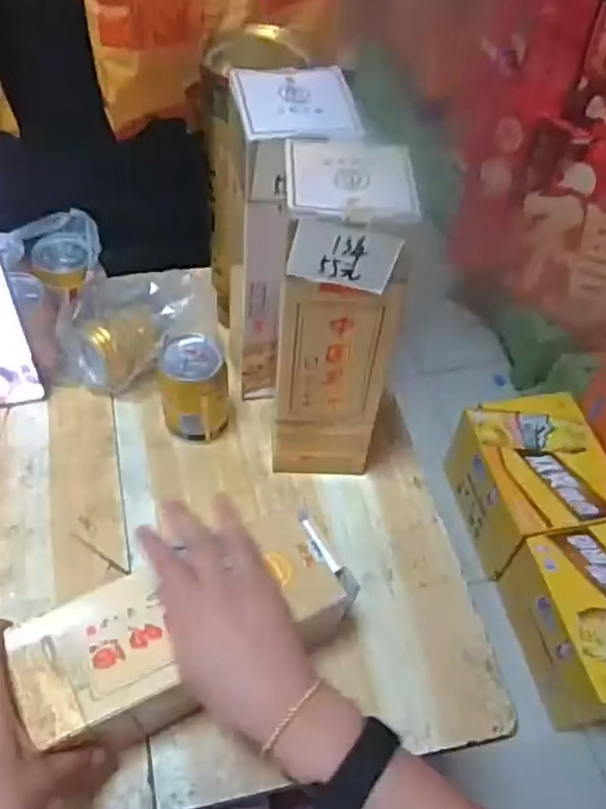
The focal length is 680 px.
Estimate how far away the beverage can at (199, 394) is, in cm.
66.1
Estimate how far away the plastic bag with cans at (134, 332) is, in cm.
68.4
